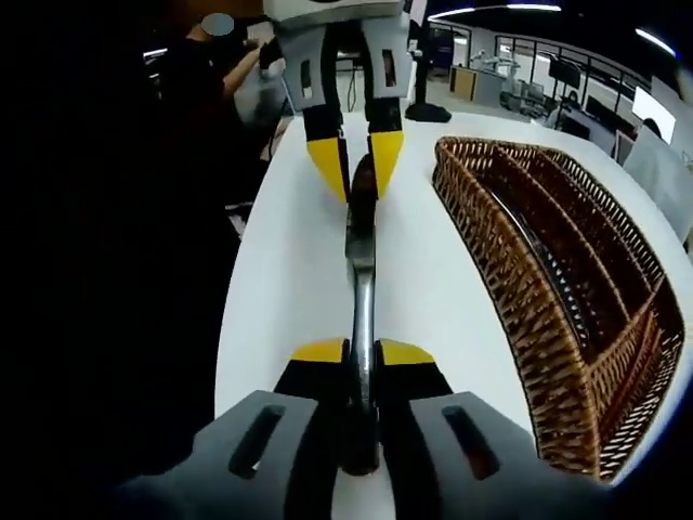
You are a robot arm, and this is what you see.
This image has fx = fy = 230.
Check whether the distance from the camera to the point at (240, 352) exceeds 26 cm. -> No
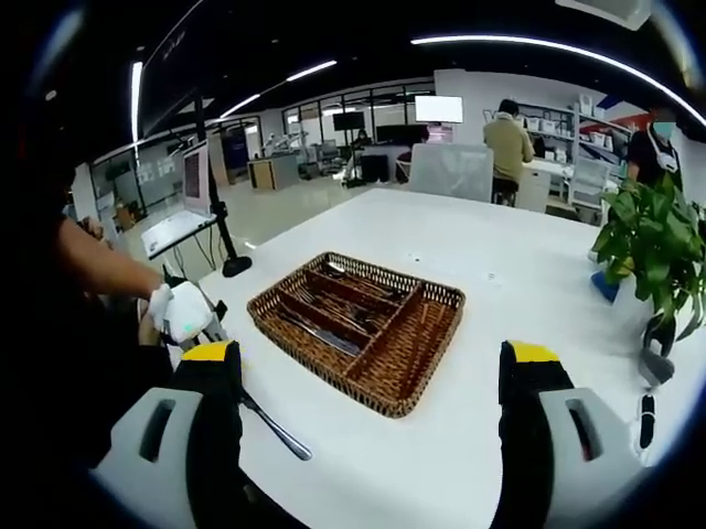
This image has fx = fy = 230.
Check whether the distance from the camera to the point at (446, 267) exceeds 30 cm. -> Yes
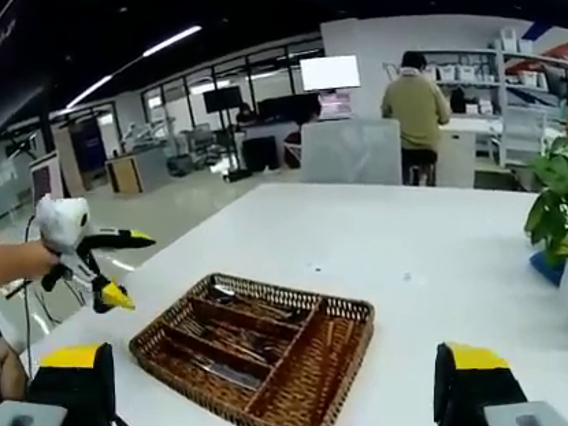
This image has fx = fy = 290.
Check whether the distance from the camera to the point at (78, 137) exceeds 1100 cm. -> No
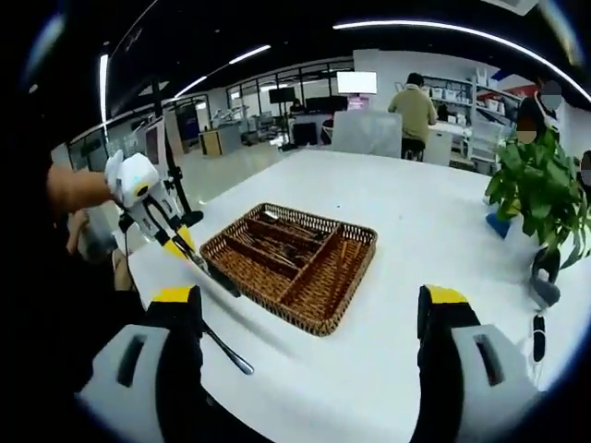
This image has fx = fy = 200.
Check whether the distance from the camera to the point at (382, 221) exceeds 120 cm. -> No
